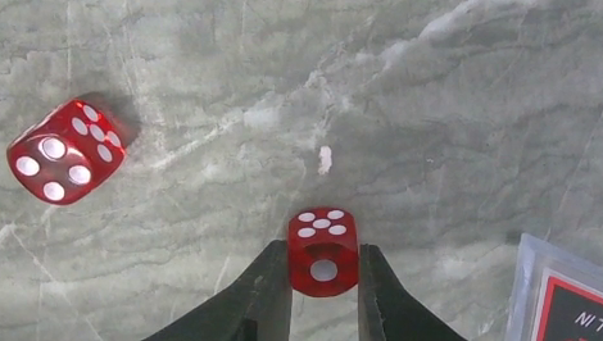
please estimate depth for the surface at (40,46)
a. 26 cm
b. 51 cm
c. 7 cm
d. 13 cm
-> d
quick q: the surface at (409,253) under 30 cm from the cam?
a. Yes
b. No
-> a
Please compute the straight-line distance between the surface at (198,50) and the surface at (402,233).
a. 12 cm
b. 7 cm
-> b
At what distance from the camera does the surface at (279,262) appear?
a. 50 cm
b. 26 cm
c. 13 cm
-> c
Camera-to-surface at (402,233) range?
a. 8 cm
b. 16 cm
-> b
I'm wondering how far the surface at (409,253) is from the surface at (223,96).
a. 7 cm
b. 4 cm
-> a
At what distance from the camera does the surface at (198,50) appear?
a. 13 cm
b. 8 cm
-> a
